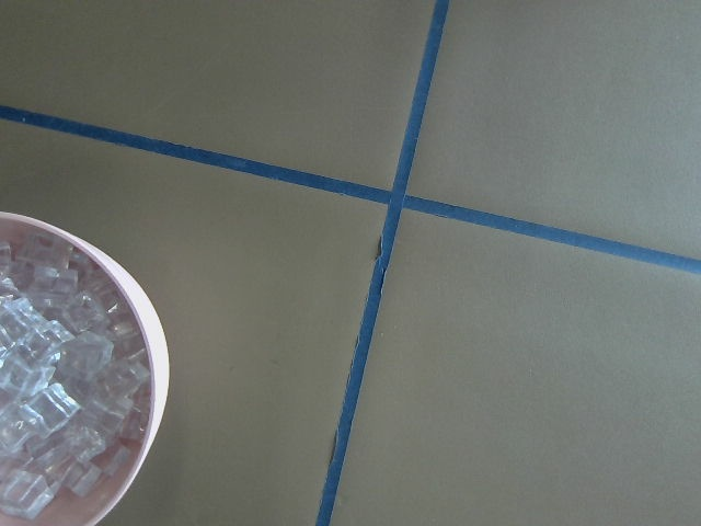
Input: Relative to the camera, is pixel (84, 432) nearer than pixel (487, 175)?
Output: yes
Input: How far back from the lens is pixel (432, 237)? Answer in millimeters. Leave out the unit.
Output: 382
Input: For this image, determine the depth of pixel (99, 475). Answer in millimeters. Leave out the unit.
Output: 324
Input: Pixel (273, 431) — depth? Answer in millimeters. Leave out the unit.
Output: 385
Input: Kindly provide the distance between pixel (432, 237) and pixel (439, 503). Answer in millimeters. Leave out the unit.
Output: 202
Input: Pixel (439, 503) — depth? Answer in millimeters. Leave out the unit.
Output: 384
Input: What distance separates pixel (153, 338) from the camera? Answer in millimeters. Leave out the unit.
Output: 304
